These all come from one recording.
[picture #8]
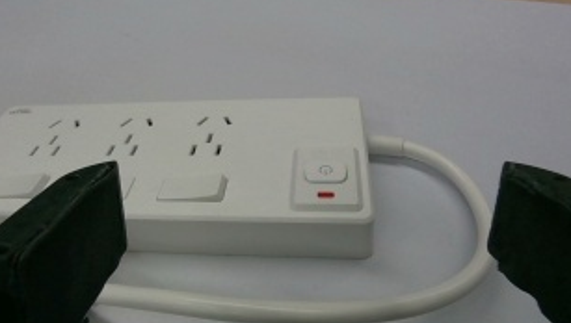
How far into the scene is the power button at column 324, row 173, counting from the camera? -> 176 mm.
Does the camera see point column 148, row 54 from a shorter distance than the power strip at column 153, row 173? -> No.
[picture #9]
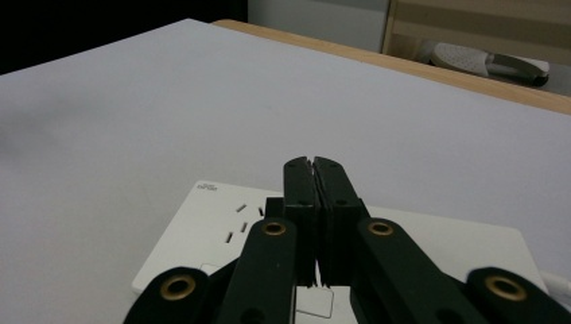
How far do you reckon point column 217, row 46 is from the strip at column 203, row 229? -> Estimated: 393 mm.
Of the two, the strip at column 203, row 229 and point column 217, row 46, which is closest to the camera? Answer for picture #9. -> The nearer one is the strip at column 203, row 229.
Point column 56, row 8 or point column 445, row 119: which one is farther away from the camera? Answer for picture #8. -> Point column 56, row 8 is farther.
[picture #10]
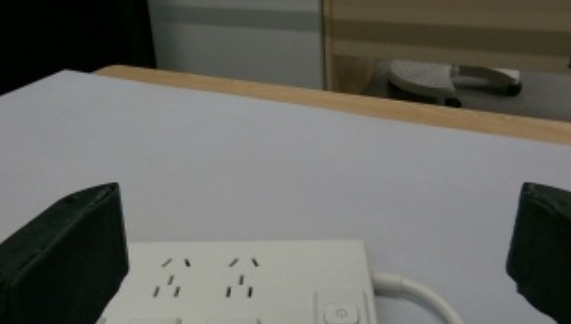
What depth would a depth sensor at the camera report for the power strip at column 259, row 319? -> 216 mm from the camera.
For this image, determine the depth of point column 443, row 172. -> Around 360 mm.
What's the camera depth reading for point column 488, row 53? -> About 1352 mm from the camera.
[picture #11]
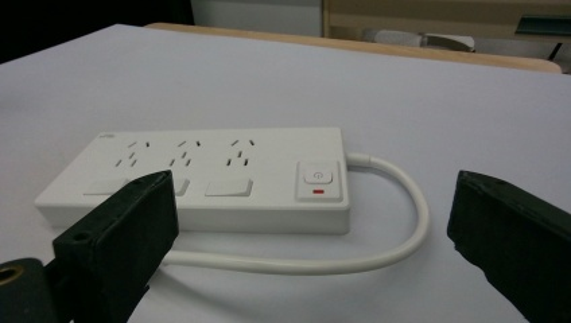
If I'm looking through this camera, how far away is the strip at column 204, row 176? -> I'd say 202 mm.
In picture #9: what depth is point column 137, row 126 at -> I'd say 316 mm.
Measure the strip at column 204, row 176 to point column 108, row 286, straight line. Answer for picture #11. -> roughly 142 mm
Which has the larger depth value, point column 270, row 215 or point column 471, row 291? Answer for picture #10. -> Point column 270, row 215 is further away.
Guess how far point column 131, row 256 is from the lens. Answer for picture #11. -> Approximately 70 mm.
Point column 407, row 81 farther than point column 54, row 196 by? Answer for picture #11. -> Depth difference is 134 mm.
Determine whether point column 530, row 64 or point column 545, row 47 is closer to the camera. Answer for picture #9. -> point column 545, row 47
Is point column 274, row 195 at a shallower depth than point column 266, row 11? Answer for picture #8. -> Yes.
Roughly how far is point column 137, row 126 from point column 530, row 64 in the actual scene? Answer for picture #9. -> Best guess: 1936 mm.
